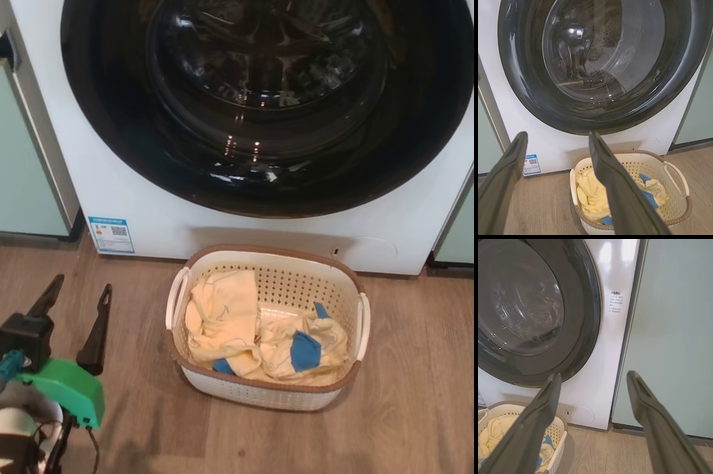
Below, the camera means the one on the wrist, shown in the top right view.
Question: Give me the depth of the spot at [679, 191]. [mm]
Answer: approximately 470 mm

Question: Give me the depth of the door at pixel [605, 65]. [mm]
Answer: approximately 454 mm

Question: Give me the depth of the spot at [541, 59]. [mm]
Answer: approximately 371 mm

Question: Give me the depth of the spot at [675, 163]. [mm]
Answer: approximately 730 mm

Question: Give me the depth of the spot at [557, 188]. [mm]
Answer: approximately 598 mm

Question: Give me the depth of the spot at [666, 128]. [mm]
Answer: approximately 628 mm

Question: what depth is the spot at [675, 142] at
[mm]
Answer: approximately 693 mm

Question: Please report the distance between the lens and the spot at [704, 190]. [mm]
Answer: approximately 637 mm

